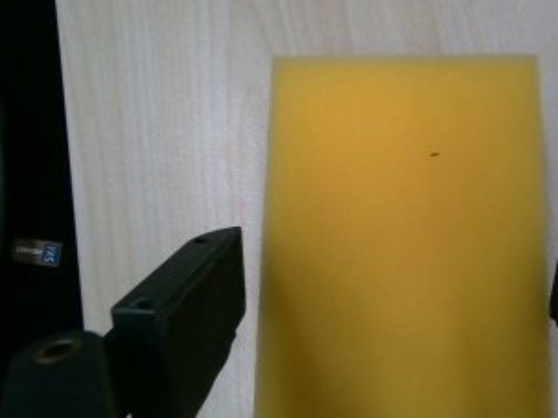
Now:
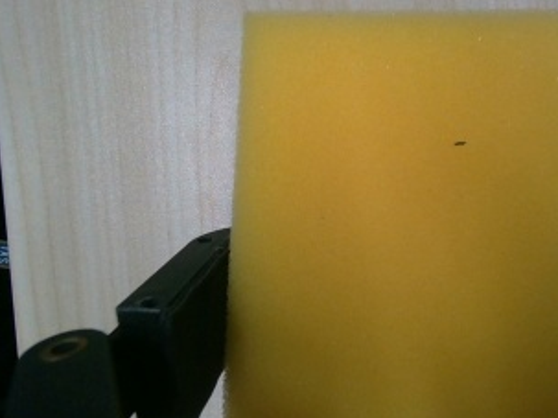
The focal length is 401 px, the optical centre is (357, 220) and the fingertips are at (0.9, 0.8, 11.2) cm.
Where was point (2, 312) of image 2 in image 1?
[48, 304]
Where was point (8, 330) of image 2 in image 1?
[53, 321]
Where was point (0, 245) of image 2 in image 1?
[47, 246]
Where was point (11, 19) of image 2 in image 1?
[81, 56]
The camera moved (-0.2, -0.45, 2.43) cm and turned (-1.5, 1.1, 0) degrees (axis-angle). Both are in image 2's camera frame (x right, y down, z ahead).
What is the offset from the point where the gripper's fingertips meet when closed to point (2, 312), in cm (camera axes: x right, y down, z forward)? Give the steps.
Match in image 1: (48, 304)
Lens distortion: small
Without the rotation = (48, 304) rotated by (1.5, -1.1, 0) degrees = (37, 294)
Shift in x = 37 − 2 = 35 px
Pixels from centre = 37 − 357 = -320 px
Depth = (focal length × move right − pixels from centre × move ahead) / shift = (401 × (-0.2) − (-320) × 2.43) / 35 = (-80.2 − (-777.6)) / 35 = 697.4 / 35 = 19.9 cm
Right of the camera ≈ -17.8 cm
Down from the camera ≈ 4.6 cm
From the fingertips = (right, down, depth) − fingertips = (-17.8, 4.6, 19.9) − (0.9, 0.8, 11.2) = (-18.7, 3.8, 8.7) cm
Would closing now pinch that exact spot? no
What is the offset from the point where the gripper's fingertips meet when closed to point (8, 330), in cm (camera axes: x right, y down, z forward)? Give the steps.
Match in image 1: (53, 321)
Lens distortion: small
Without the rotation = (53, 321) rotated by (1.5, -1.1, 0) degrees = (43, 311)
Shift in x = 43 − 8 = 35 px
Pixels from centre = 43 − 357 = -314 px
Depth = (focal length × move right − pixels from centre × move ahead) / shift = (401 × (-0.2) − (-314) × 2.43) / 35 = (-80.2 − (-763.02)) / 35 = 682.82 / 35 = 19.5 cm
Right of the camera ≈ -17.2 cm
Down from the camera ≈ 5.4 cm
From the fingertips = (right, down, depth) − fingertips = (-17.2, 5.4, 19.5) − (0.9, 0.8, 11.2) = (-18.1, 4.6, 8.3) cm
Would closing now pinch that exact spot? no
